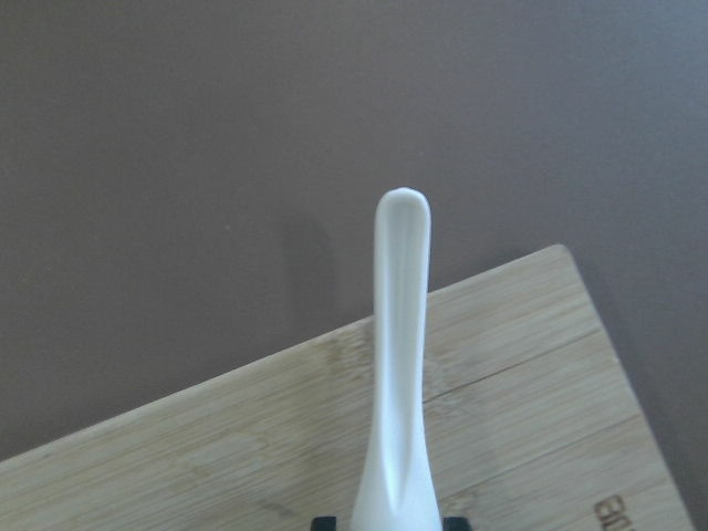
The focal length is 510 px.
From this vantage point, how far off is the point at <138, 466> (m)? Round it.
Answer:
0.16 meters from the camera.
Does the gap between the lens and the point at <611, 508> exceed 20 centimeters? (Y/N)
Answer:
N
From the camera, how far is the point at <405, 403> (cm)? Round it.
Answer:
Somewhere near 16 centimeters.
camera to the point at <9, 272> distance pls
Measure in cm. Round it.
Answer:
Depth: 19 centimeters.
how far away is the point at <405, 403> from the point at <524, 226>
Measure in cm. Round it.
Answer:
I get 9 centimeters.
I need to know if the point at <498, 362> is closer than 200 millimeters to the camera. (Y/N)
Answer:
Y
